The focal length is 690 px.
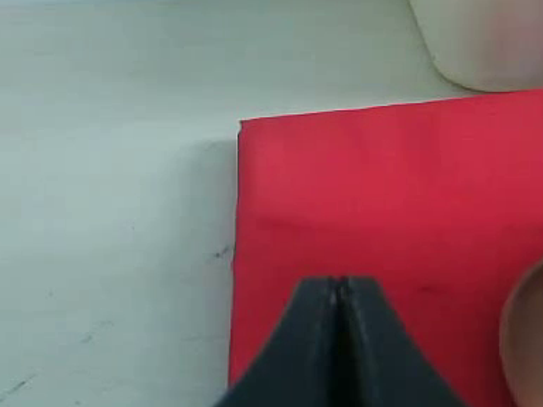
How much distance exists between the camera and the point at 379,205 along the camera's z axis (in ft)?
1.21

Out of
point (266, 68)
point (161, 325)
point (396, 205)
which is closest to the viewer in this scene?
point (161, 325)

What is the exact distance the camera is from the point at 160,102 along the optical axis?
1.617 ft

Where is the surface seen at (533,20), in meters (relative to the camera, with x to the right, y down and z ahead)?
(0.167, -0.117, 0.426)

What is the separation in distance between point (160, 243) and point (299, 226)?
75 millimetres

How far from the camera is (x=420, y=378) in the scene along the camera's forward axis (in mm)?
85

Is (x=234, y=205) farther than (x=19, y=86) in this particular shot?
No

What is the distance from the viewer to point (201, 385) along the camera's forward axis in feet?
1.01

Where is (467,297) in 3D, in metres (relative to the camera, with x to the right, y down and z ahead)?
(0.090, 0.043, 0.317)

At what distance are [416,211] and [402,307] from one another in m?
0.07

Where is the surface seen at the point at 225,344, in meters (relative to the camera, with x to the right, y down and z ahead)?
(-0.020, 0.062, 0.322)

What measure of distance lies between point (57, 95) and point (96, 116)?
0.05 meters

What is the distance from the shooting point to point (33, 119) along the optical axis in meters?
0.49

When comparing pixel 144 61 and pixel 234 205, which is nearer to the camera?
pixel 234 205

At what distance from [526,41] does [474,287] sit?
7.80 inches

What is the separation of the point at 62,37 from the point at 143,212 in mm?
257

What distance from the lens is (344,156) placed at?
1.319 ft

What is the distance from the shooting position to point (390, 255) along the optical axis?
341 millimetres

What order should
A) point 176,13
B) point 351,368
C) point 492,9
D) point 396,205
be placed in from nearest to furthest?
point 351,368
point 396,205
point 492,9
point 176,13

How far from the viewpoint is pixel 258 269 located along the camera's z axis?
0.34 metres

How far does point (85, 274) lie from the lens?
0.36 m

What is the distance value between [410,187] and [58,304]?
188 mm
